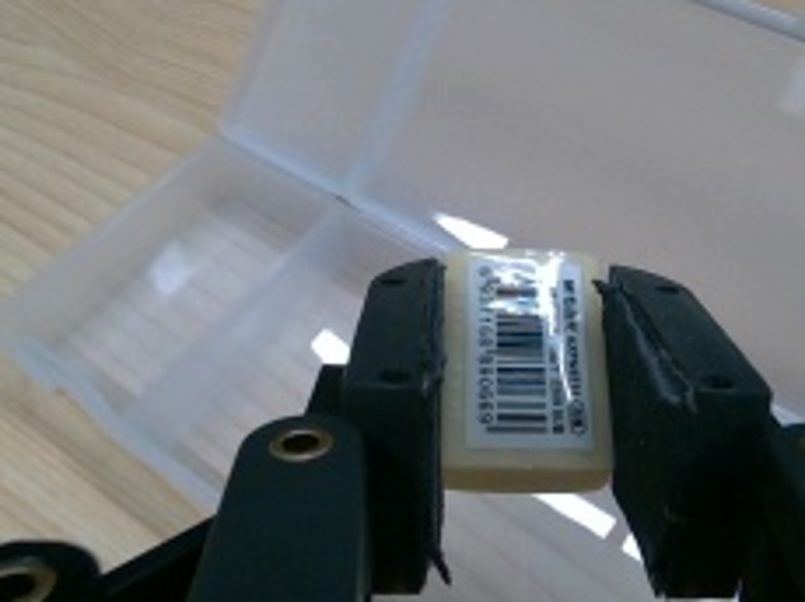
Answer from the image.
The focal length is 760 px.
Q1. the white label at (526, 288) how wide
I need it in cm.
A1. 1.5

